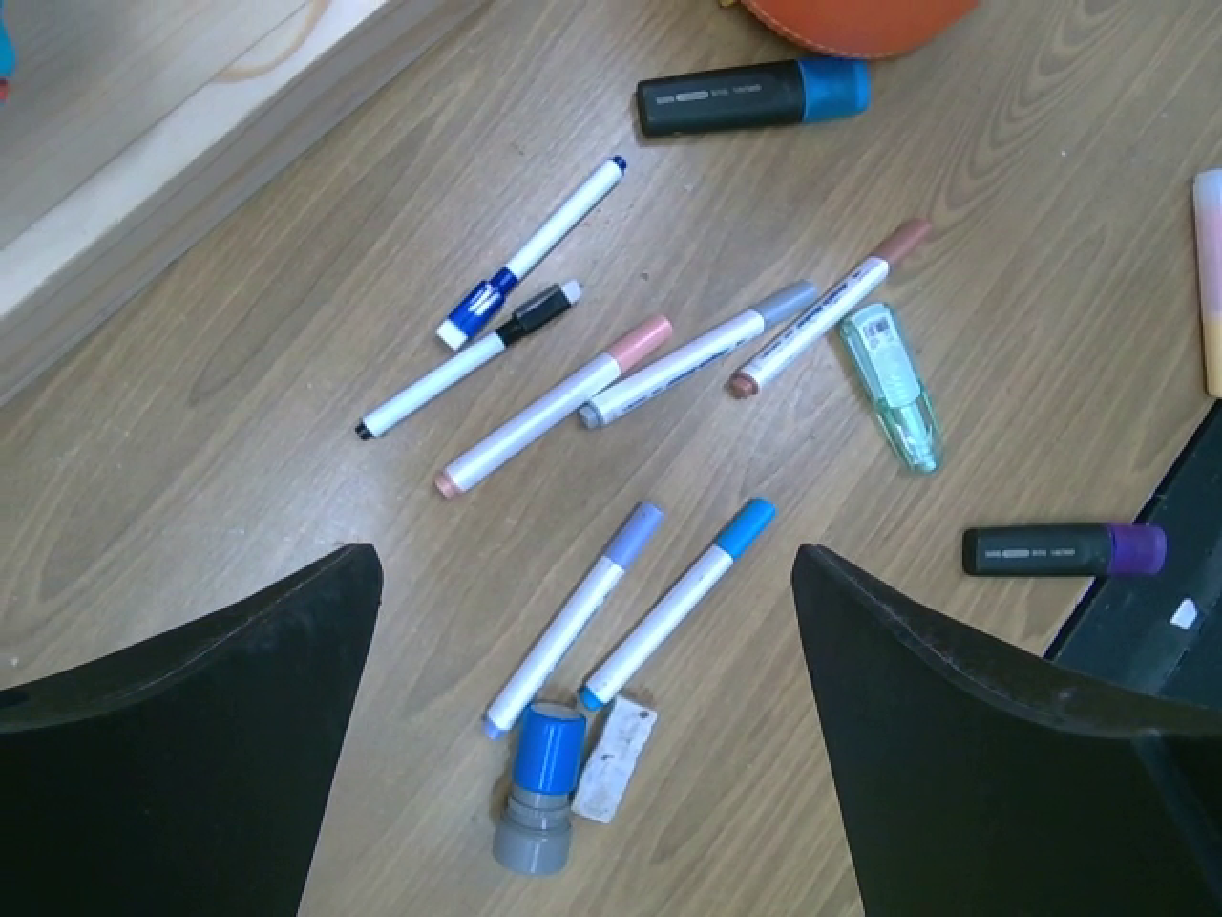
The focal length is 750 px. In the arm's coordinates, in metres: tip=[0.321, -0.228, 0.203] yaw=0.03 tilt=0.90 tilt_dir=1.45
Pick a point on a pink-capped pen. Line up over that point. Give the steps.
Pink-capped pen: at (503, 444)
Where the gripper would land: (522, 516)
Error right in the picture ~ -0.009 m
Error up in the picture ~ 0.031 m
Picture right, in the arm's axes = (cos(yaw), sin(yaw)) = (cos(0.03), sin(0.03)) = (1.000, 0.030)
Picture up, in the arm's axes = (-sin(yaw), cos(yaw)) = (-0.030, 1.000)
Move = error right * picture right + error up * picture up = -0.009 * (1.000, 0.030) + 0.031 * (-0.030, 1.000) = (-0.010, 0.031) m
Target = tip + move = (0.321, -0.228) + (-0.010, 0.031) = (0.311, -0.197) m
Length of the move = sqrt((-0.010)**2 + 0.031**2) = 0.033 m
Lined up already (within 0.02 m)? 0.033 >= 0.02, so no
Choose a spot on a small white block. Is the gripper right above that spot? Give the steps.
Small white block: at (631, 725)
Where the gripper would land: (522, 516)
Error right in the picture ~ 0.047 m
Error up in the picture ~ -0.092 m
Picture right, in the arm's axes = (cos(yaw), sin(yaw)) = (cos(0.03), sin(0.03)) = (1.000, 0.030)
Picture up, in the arm's axes = (-sin(yaw), cos(yaw)) = (-0.030, 1.000)
Move = error right * picture right + error up * picture up = 0.047 * (1.000, 0.030) + (-0.092) * (-0.030, 1.000) = (0.050, -0.091) m
Target = tip + move = (0.321, -0.228) + (0.050, -0.091) = (0.371, -0.319) m
Length of the move = sqrt(0.050**2 + (-0.091)**2) = 0.104 m
Lined up (within 0.02 m)? 0.104 >= 0.02, so no
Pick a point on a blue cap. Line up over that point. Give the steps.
Blue cap: at (757, 514)
Where the gripper would land: (522, 516)
Error right in the picture ~ 0.106 m
Error up in the picture ~ 0.000 m
Picture right, in the arm's axes = (cos(yaw), sin(yaw)) = (cos(0.03), sin(0.03)) = (1.000, 0.030)
Picture up, in the arm's axes = (-sin(yaw), cos(yaw)) = (-0.030, 1.000)
Move = error right * picture right + error up * picture up = 0.106 * (1.000, 0.030) + 0.000 * (-0.030, 1.000) = (0.106, 0.003) m
Target = tip + move = (0.321, -0.228) + (0.106, 0.003) = (0.427, -0.225) m
Length of the move = sqrt(0.106**2 + 0.003**2) = 0.106 m
Lined up already (within 0.02 m)? 0.106 >= 0.02, so no
